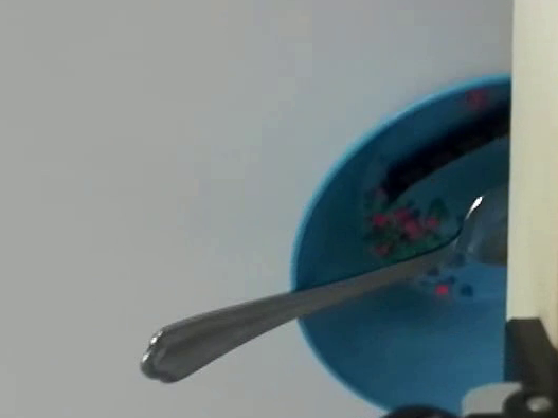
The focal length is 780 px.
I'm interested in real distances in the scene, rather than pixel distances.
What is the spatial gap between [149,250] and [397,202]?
119 millimetres

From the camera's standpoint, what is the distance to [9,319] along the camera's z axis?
0.406 meters

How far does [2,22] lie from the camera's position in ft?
1.053

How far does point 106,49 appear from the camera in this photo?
1.065ft

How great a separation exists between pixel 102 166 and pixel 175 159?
31 mm

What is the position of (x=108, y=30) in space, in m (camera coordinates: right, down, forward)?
(-0.063, -0.067, 0.320)

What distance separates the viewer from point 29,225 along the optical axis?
1.227ft

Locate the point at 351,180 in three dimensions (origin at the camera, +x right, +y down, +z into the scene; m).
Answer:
(0.031, -0.012, 0.328)

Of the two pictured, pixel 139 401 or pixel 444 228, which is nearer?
pixel 444 228

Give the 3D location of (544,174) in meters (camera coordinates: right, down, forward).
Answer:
(0.055, -0.008, 0.156)

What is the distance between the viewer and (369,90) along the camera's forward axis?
328 millimetres

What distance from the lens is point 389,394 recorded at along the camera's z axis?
34.0cm

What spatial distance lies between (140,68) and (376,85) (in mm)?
94

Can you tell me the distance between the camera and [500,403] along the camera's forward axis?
0.131m

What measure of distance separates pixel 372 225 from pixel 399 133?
4.5 centimetres

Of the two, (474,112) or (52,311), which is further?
(52,311)

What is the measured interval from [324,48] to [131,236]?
0.128 m

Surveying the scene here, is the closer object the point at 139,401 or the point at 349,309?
the point at 349,309

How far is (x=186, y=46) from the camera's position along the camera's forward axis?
322 mm

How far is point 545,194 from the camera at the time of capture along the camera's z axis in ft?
0.505

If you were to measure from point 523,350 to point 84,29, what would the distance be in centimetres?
23.3
